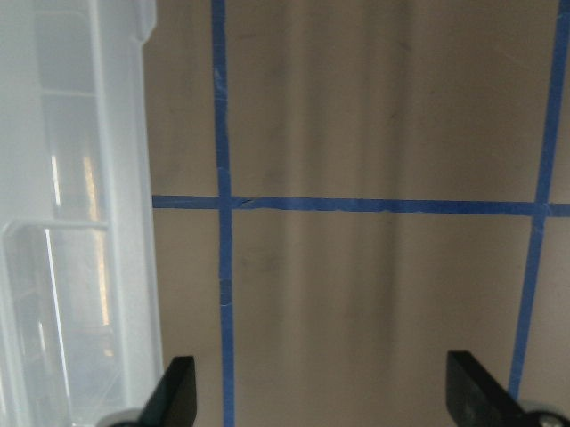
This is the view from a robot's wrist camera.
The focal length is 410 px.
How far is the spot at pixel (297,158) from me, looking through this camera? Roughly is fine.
Close to 31 centimeters.
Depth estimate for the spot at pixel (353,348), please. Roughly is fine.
Maybe 35 centimeters.
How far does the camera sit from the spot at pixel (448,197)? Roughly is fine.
Looks like 32 centimeters.
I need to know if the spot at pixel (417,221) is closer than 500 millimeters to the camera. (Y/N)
Y.
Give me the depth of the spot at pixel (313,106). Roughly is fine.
30 centimeters, roughly.
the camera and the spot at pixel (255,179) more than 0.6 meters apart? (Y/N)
N.
